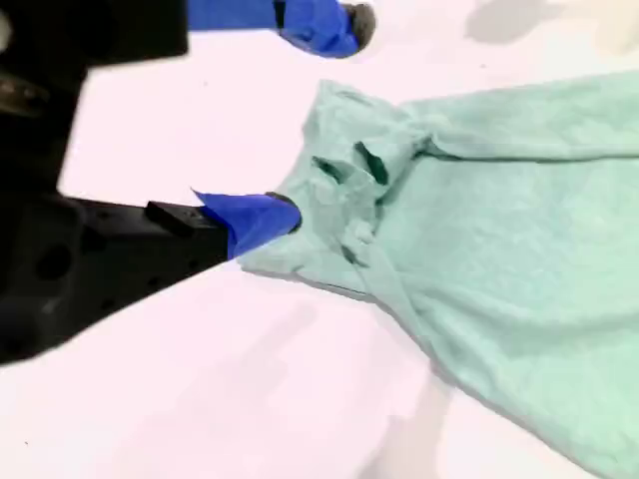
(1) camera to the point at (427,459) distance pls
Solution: Looking through the camera, the point at (427,459) is about 17.9 cm away.
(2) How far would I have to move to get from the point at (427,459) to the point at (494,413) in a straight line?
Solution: Straight-line distance, the point at (427,459) to the point at (494,413): 3.6 cm.
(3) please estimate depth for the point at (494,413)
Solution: Along the camera's viewing axis, the point at (494,413) is 17.0 cm out.
